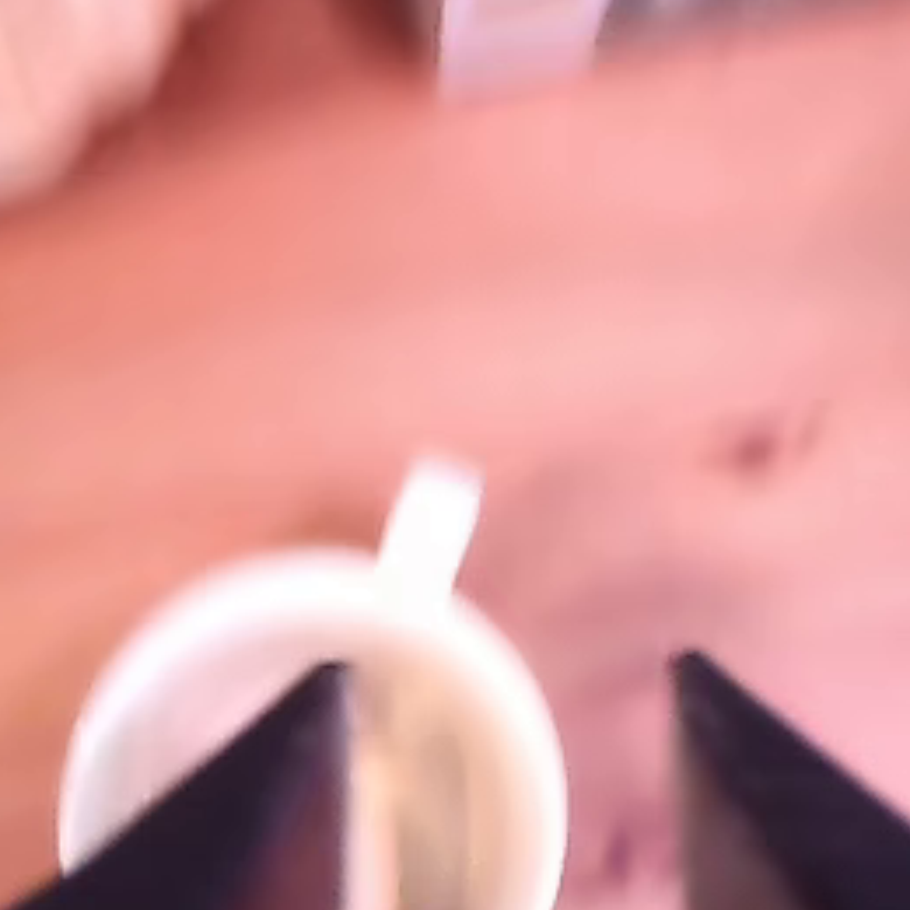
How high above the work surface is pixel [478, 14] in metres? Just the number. 0.030
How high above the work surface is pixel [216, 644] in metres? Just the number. 0.073
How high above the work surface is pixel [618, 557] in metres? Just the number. 0.000
